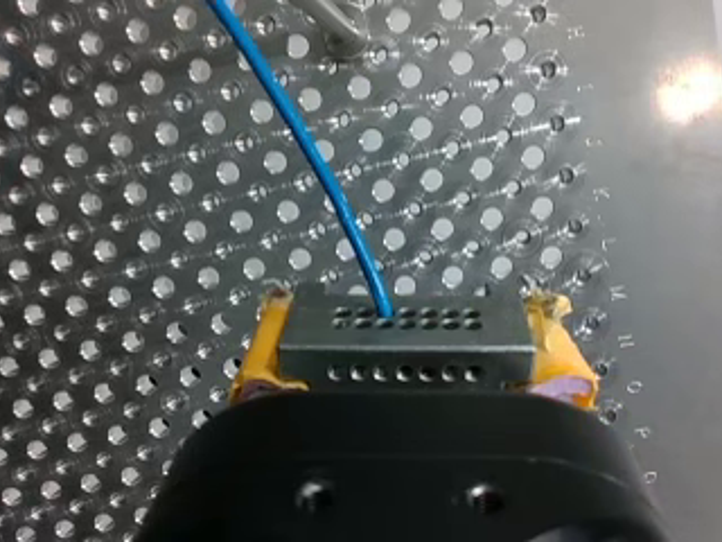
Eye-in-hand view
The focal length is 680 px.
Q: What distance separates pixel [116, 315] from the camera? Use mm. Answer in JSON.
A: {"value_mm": 327}
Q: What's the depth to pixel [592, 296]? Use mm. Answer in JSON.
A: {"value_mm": 292}
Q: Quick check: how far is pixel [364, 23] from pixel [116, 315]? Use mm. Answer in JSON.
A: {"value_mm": 174}
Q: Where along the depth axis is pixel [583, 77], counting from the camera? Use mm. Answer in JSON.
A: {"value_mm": 277}
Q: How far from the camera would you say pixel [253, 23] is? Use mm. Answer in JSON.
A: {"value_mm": 296}
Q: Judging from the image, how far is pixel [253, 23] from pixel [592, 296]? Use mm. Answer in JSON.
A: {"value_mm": 187}
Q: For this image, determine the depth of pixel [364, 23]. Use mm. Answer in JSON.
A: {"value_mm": 287}
